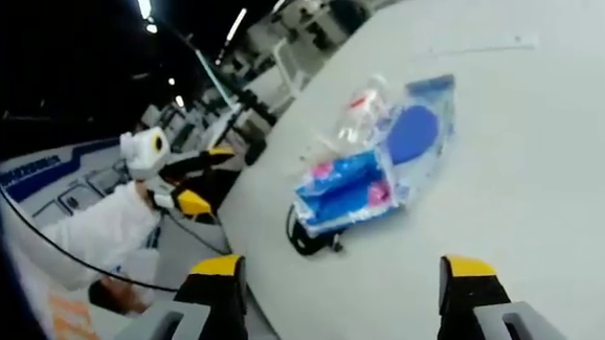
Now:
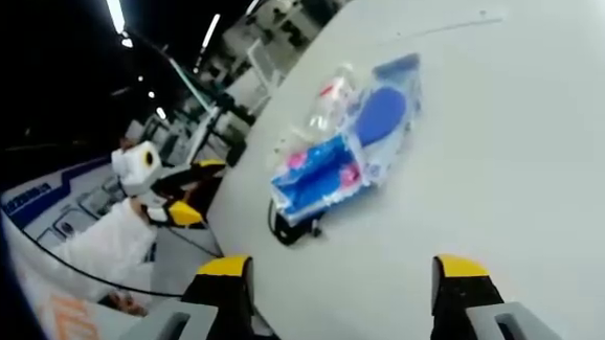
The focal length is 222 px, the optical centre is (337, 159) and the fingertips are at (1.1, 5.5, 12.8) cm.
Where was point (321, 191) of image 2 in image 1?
[347, 207]
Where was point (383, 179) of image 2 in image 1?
[412, 200]
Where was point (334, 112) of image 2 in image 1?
[364, 125]
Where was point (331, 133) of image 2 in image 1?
[359, 147]
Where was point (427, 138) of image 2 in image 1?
[459, 162]
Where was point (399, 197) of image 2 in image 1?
[427, 219]
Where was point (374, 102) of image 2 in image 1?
[406, 119]
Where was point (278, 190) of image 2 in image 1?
[301, 200]
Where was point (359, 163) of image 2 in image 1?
[390, 183]
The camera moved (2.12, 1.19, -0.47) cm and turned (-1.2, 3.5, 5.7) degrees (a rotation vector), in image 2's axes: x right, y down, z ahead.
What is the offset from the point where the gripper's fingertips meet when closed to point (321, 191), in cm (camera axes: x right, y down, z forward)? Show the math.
Match in image 1: (347, 207)
Lens distortion: small
Without the rotation = (347, 207) rotated by (1.2, -3.5, -5.7) degrees = (338, 202)
Disparity in x = 338 - 321 = 17 px
Pixels from centre = 338 - 337 = 1 px
Depth = (focal length * move right - pixels from centre * move ahead) / disparity = (222 * 2.12 - 1 * (-0.47)) / 17 = (470.64 - (-0.47)) / 17 = 471.11 / 17 = 27.7 cm
Right of the camera = (x - centre x) * depth / focal length = (321 - 337) * 27.7 / 222 = -2.0 cm
Down from the camera = (y - centre y) * depth / focal length = (191 - 159) * 27.7 / 222 = 4.0 cm
From the fingertips = (right, down, depth) - fingertips = (-2.0, 4.0, 27.7) - (1.1, 5.5, 12.8) = (-3.1, -1.5, 14.9) cm
Between the fingers? no
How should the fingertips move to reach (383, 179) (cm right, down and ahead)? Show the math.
Match in image 1: (412, 200)
Lens distortion: too large to triangulate
Estimated depth ~ 24.6 cm
Right of the camera = (x - centre x) * depth / focal length = (383 - 337) * 24.6 / 222 = 5.1 cm
Down from the camera = (y - centre y) * depth / focal length = (179 - 159) * 24.6 / 222 = 2.2 cm
From the fingertips = (right, down, depth) - fingertips = (5.1, 2.2, 24.6) - (1.1, 5.5, 12.8) = (4.0, -3.3, 11.8) cm
Between the fingers? no
